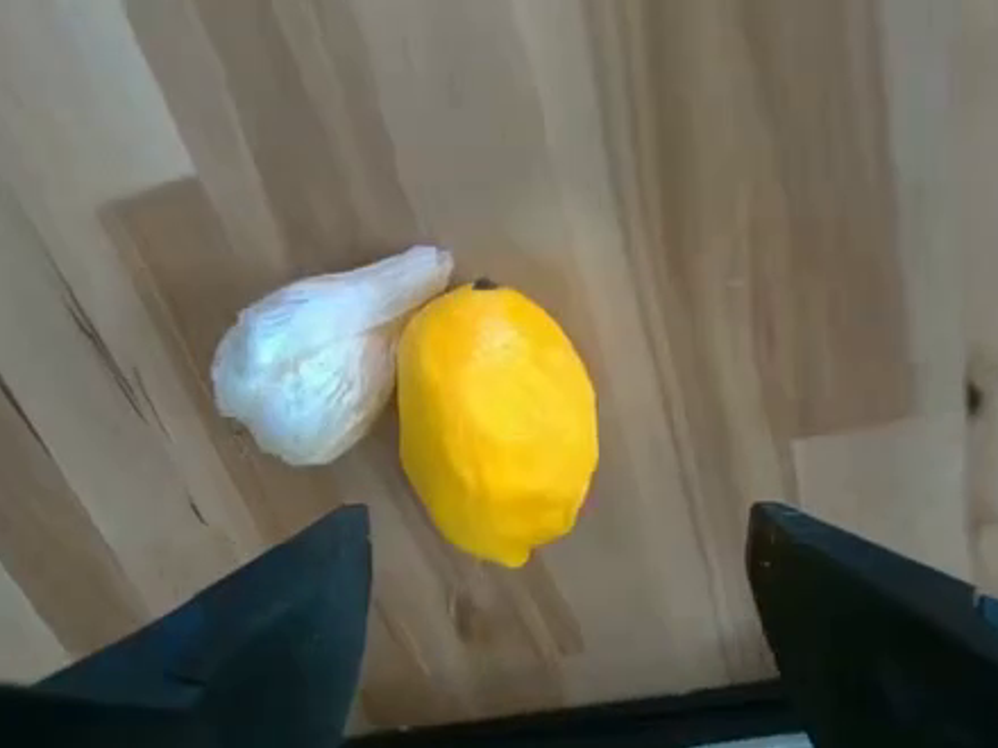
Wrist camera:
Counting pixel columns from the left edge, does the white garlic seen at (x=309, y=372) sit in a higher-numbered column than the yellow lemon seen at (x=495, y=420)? no
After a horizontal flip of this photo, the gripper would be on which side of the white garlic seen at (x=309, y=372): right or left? left
